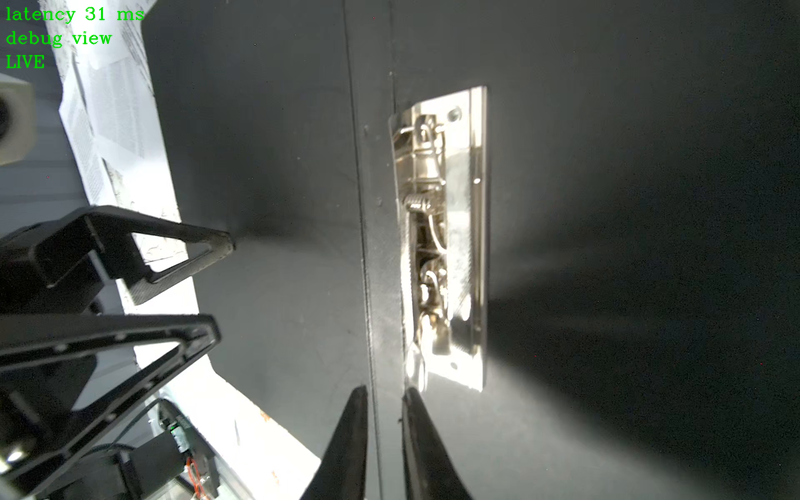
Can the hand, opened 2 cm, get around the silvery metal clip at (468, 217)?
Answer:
no
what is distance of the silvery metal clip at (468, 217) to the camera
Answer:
9.5 cm
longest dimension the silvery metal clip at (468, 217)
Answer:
10.0 cm
